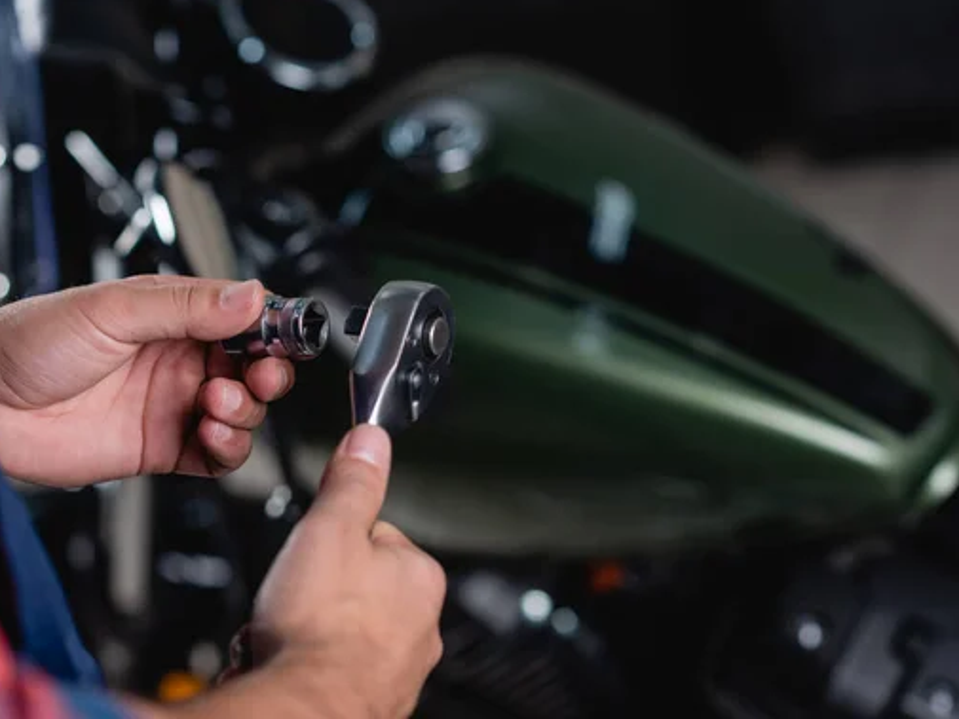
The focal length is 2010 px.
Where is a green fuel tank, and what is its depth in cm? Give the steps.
Location: (625, 334)
Endpoints: (289, 175), (956, 482)
Apparent size = √((956 - 289)² + (482 - 175)²) = 734 px
True size ≈ 50.0 cm
Distance from the camera = focal length × true size / apparent size = 2010 × 50.0 / 734 = 136.9 cm
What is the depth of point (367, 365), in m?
0.969
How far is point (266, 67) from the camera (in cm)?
142.3
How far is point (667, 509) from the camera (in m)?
1.362
